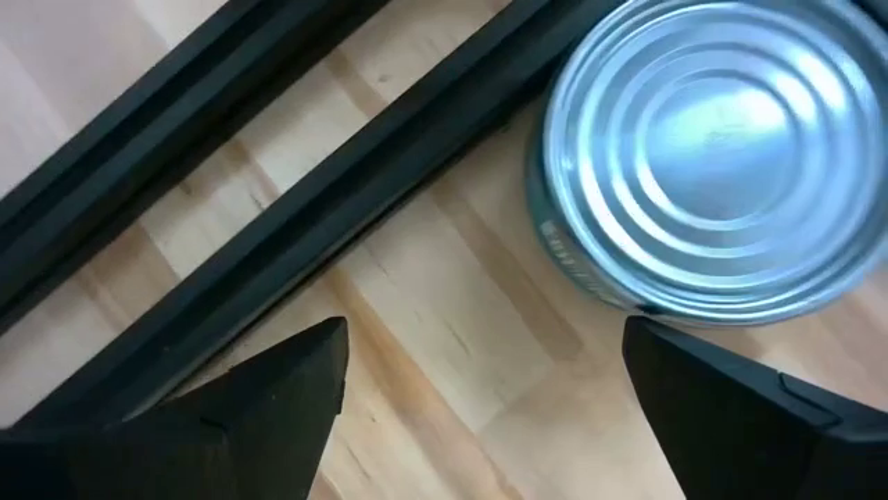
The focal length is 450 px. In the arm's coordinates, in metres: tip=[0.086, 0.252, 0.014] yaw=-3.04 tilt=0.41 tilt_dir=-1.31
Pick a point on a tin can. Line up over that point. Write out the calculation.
Tin can: at (715, 159)
Spot straight below the gripper: (488, 322)
Error right in the image ~ 0.050 m
Error up in the image ~ 0.040 m
Image right, in the arm's axes = (cos(yaw), sin(yaw)) = (cos(-3.04), sin(-3.04)) = (-0.995, -0.101)
Image up, in the arm's axes = (-sin(yaw), cos(yaw)) = (0.101, -0.995)
Move = error right * image right + error up * image up = 0.050 * (-0.995, -0.101) + 0.040 * (0.101, -0.995) = (-0.046, -0.045) m
New position = tip + move = (0.086, 0.252) + (-0.046, -0.045) = (0.040, 0.207) m
Length of the move = sqrt((-0.046)**2 + (-0.045)**2) = 0.064 m
Lined up already (within 0.02 m)? 0.064 >= 0.02, so no
